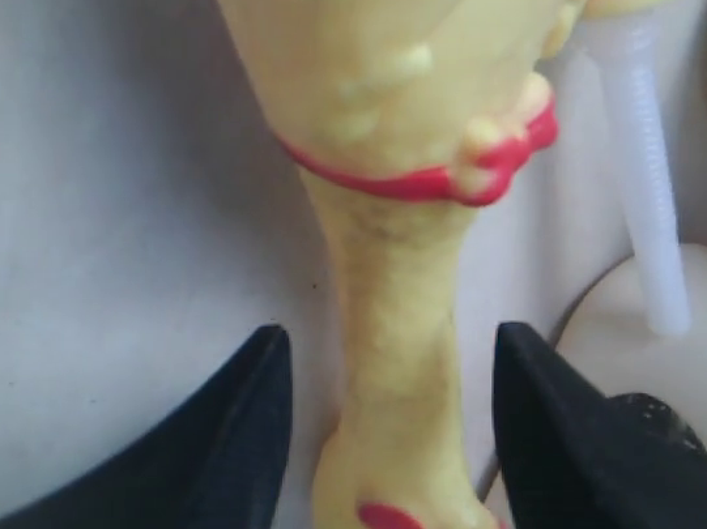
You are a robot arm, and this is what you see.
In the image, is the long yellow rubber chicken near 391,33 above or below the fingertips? above
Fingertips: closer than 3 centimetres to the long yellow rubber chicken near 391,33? no
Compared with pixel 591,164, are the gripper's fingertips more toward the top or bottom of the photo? bottom
